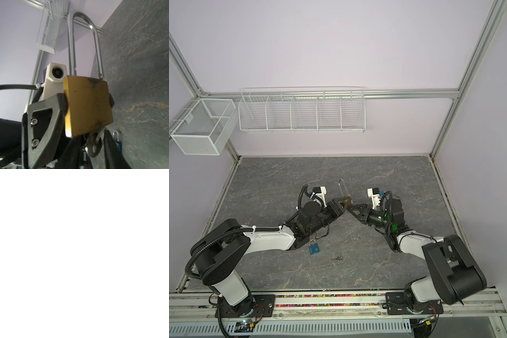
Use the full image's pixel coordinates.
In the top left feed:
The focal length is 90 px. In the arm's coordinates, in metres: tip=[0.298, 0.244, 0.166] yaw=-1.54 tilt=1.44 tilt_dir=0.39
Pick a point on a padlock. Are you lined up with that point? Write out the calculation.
Padlock: pixel (87, 105)
Spot straight below the gripper: (90, 135)
Offset right in the image ≈ 0.024 m (measured parallel to the ground, though from here the point appears left of the landing spot)
Offset up in the image ≈ 0.017 m
Image right, in the arm's axes = (cos(yaw), sin(yaw)) = (cos(-1.54), sin(-1.54)) = (0.031, -1.000)
Image up, in the arm's axes = (-sin(yaw), cos(yaw)) = (1.000, 0.031)
Move = offset right * image right + offset up * image up = 0.024 * (0.031, -1.000) + 0.017 * (1.000, 0.031) = (0.018, -0.023) m
Goal = tip + move = (0.298, 0.244) + (0.018, -0.023) = (0.316, 0.221) m
Length of the move = sqrt(0.018^2 + (-0.023)^2) = 0.029 m
Lined up (within 0.02 m)? 0.029 >= 0.02, so no
